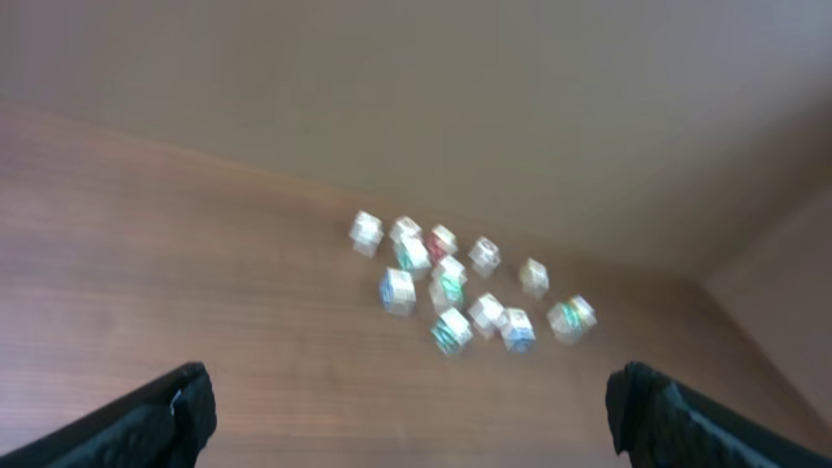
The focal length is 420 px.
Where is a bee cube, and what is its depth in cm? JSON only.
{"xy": [397, 287], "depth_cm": 50.8}
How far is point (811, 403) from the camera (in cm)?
78.4
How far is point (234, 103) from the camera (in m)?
0.552
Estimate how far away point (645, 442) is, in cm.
8.6
